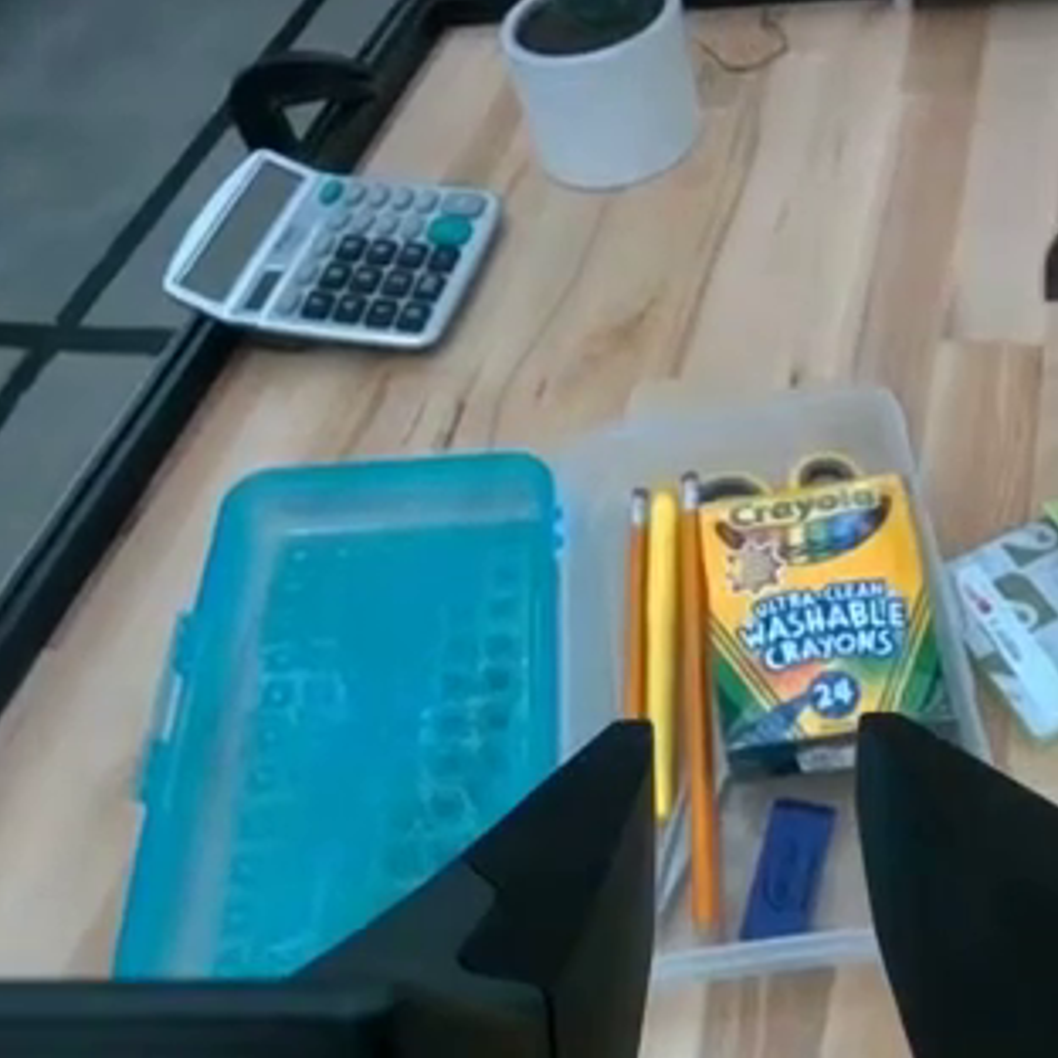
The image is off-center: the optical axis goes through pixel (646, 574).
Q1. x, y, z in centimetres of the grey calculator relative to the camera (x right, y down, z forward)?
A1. (-17.2, -16.9, 58.1)

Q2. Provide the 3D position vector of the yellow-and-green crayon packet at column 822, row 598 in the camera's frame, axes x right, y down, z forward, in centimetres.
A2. (5.9, 0.8, 37.1)

